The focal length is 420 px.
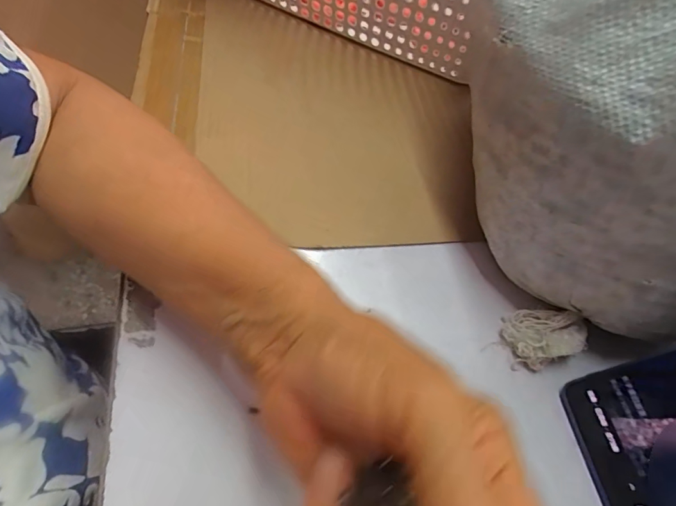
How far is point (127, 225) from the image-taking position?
8.52 inches

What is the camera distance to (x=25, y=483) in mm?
204

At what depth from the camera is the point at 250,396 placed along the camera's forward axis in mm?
238

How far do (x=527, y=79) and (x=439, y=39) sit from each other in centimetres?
19.6

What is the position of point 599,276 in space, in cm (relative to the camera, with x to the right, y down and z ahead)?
(13.8, 1.2, 22.0)

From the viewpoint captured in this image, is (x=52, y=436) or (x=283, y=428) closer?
(x=283, y=428)

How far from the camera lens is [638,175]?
179 millimetres

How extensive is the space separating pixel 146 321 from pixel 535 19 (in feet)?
0.88

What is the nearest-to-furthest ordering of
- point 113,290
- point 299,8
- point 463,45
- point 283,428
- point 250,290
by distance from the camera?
point 283,428
point 250,290
point 463,45
point 299,8
point 113,290

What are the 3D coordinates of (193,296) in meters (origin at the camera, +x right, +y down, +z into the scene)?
(-0.069, 0.021, 0.199)

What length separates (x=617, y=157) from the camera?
180 millimetres

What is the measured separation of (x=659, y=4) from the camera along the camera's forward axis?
0.550ft

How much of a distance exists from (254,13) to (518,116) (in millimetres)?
330

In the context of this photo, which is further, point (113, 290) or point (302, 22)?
point (113, 290)

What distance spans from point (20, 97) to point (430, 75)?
1.062 ft

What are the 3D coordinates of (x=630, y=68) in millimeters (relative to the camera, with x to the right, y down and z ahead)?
(122, -77, 174)

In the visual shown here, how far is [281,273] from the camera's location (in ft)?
0.58

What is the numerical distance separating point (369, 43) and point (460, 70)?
9.2cm

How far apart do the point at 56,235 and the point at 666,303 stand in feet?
4.28

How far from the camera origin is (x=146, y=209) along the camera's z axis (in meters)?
0.21

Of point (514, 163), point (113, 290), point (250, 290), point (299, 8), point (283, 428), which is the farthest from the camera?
point (113, 290)

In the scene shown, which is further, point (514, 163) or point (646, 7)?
point (514, 163)

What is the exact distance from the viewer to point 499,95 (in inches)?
8.83
